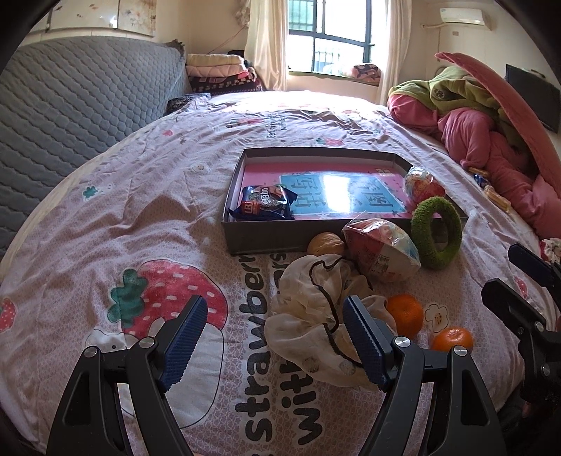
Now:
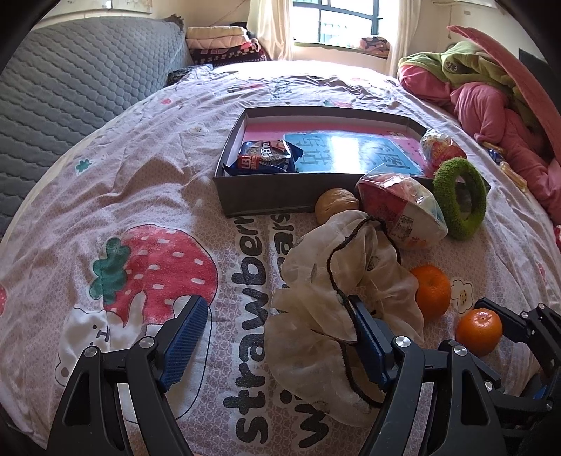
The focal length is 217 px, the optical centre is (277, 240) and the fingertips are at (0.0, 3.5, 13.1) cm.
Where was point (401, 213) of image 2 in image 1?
[379, 253]
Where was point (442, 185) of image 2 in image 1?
[418, 224]
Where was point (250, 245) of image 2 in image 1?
[253, 281]
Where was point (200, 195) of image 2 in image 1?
[207, 234]
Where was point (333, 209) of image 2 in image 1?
[322, 251]
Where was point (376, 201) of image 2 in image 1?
[358, 244]
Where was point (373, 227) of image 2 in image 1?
[348, 265]
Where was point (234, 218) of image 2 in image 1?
[238, 256]
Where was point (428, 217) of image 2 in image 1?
[402, 255]
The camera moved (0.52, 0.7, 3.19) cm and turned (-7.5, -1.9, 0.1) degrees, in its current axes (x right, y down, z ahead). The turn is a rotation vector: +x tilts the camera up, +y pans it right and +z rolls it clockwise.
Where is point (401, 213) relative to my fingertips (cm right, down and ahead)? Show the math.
Same point in image 1: (379, 253)
Lens distortion: too large to triangulate
Depth ≈ 12.2 cm
Right of the camera ≈ 8.0 cm
Down from the camera ≈ -1.8 cm
From the fingertips = (right, down, depth) - fingertips = (8.0, -1.8, 12.2) - (0.0, 3.5, 13.1) = (8.0, -5.3, -0.9) cm
If I closed now, would that point be between the fingertips? no
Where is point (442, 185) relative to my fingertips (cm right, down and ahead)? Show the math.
Same point in image 1: (418, 224)
Lens distortion: too large to triangulate
Depth ≈ 14.0 cm
Right of the camera ≈ 14.0 cm
Down from the camera ≈ -4.7 cm
From the fingertips = (right, down, depth) - fingertips = (14.0, -4.7, 14.0) - (0.0, 3.5, 13.1) = (14.0, -8.2, 0.9) cm
If I closed now, would that point be between the fingertips? no
